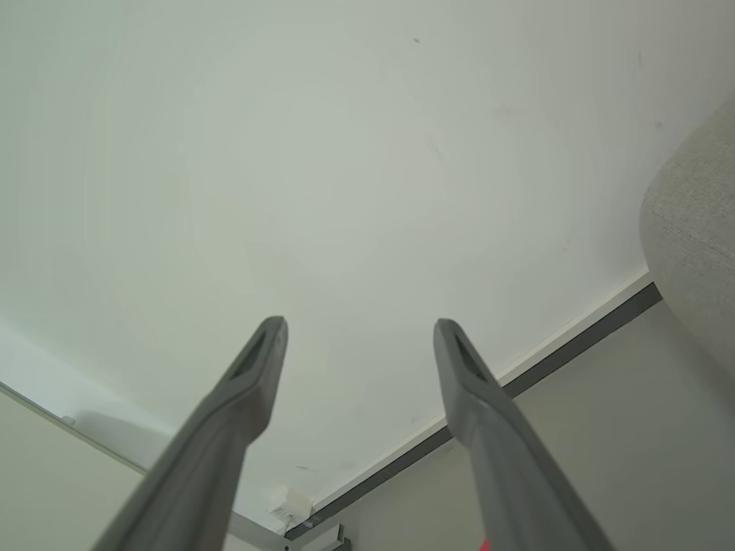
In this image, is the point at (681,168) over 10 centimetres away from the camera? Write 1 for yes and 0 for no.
1
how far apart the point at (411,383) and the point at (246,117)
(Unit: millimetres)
Roughly 595 millimetres in a straight line.
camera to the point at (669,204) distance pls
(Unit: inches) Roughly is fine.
Depth: 13 inches.
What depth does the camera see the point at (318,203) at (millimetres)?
Roughly 649 millimetres from the viewpoint.
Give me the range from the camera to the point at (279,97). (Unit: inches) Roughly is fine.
Somewhere near 23 inches.
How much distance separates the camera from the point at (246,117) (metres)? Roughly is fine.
It's about 0.60 metres away.
